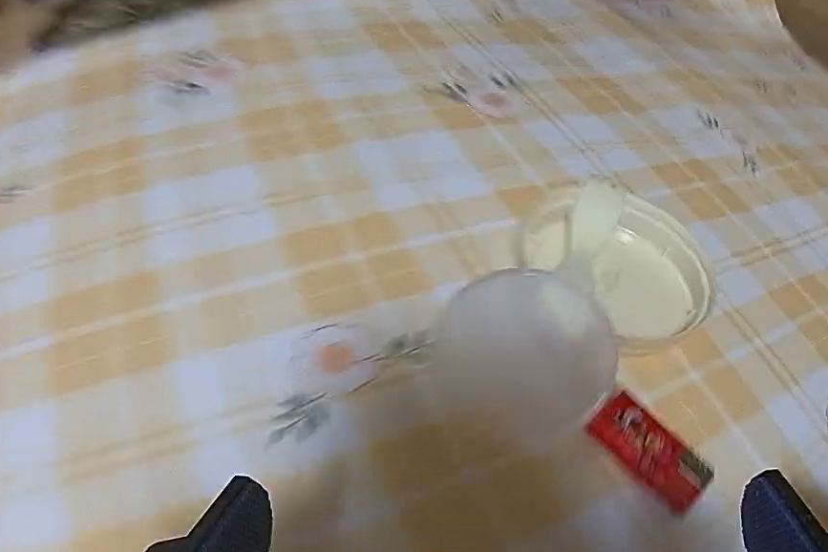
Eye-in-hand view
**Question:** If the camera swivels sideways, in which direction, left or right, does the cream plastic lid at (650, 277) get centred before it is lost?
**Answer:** right

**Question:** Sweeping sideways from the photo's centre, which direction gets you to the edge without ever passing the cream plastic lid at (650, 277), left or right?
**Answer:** left

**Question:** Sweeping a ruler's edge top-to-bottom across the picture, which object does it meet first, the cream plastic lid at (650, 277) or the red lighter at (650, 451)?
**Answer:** the cream plastic lid

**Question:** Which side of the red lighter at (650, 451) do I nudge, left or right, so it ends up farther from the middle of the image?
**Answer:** left

